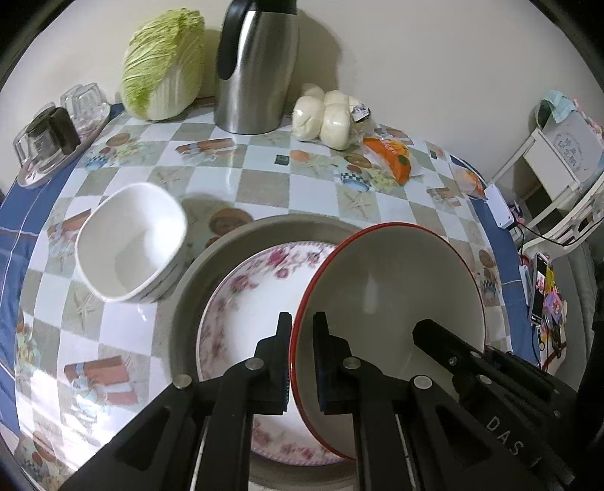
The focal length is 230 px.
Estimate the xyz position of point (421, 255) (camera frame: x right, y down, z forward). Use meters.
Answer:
(0.070, -0.002, 0.121)

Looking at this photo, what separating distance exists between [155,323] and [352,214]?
0.268 m

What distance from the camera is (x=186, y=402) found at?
5.6 centimetres

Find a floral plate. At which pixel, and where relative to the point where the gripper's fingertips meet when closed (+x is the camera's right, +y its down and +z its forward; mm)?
(257, 302), offset (-36, 1, 57)

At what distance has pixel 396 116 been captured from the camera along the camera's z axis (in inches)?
17.08

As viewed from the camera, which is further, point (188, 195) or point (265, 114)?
point (265, 114)

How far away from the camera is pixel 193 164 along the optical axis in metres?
0.279

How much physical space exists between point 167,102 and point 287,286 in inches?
13.89

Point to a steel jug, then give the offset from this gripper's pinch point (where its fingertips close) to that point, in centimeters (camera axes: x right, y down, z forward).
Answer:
(257, 68), offset (-6.2, -30.5, 11.1)

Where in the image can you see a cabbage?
(162, 64)

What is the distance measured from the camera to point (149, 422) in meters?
0.045

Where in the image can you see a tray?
(45,175)

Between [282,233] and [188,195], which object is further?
[188,195]

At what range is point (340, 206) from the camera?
302 mm

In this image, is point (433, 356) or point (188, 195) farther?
point (188, 195)

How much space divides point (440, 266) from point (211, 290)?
0.513ft

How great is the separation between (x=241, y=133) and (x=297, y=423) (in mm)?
394

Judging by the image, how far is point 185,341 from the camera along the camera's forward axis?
13.9cm

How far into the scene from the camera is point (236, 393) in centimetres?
6.2

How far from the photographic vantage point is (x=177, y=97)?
27.0 centimetres

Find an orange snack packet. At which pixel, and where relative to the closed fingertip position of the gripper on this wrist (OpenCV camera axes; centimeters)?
[393,159], offset (15.5, -20.3, 21.2)

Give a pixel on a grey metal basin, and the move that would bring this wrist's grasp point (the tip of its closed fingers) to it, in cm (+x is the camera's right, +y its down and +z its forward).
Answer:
(264, 230), offset (-3.0, -5.9, 6.4)

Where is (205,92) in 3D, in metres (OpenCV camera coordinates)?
(-0.202, -0.350, 0.364)
